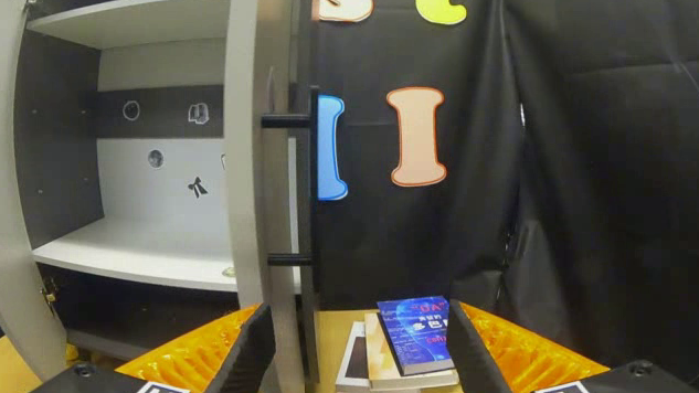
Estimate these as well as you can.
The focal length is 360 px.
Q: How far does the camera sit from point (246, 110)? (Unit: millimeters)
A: About 140 mm.
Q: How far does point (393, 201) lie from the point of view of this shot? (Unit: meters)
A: About 0.832 m.
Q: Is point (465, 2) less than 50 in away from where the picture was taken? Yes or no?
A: Yes.
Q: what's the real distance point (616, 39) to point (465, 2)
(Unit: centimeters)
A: About 46.9 cm.
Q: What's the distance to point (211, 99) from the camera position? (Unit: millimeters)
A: About 572 mm.
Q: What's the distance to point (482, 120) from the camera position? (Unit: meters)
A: About 0.814 m.
